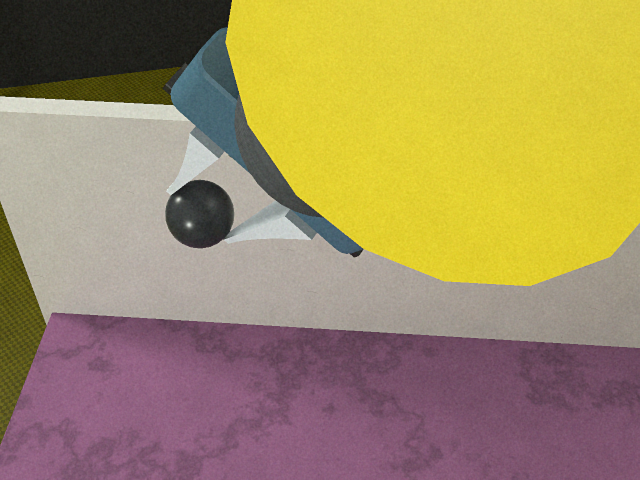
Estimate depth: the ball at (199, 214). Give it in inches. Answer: 17.3
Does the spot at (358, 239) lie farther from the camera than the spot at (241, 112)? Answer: no
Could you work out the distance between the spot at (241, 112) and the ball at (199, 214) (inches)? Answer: 6.0
